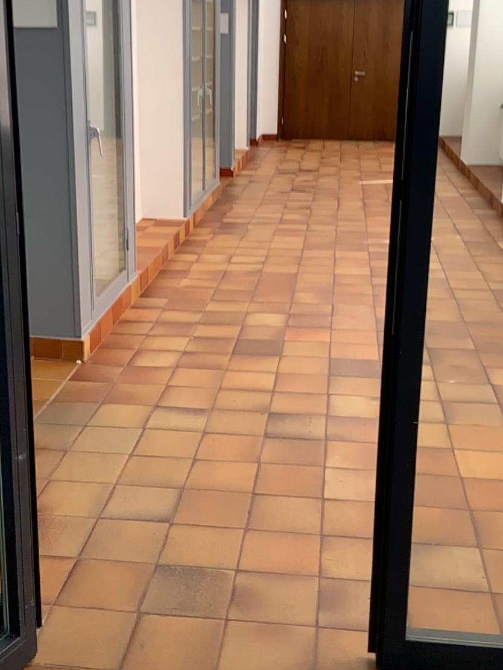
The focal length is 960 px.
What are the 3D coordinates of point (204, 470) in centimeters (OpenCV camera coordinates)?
(-18, 49, 355)

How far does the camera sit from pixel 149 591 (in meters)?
2.80

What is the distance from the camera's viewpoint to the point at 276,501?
3335mm

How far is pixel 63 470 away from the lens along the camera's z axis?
11.7 ft

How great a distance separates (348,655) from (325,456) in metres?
1.17

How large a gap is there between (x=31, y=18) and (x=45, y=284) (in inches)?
49.7

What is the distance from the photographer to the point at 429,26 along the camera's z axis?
1.95m

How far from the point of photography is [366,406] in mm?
4106

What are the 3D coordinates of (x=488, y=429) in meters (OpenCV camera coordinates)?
(0.96, 0.38, 3.97)

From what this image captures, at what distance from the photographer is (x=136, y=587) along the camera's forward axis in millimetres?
2826

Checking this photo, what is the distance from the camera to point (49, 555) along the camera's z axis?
2987 mm

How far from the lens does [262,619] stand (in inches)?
106

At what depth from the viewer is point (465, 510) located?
10.8ft

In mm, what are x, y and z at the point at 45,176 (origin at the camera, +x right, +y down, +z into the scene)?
(-990, -763, 4556)
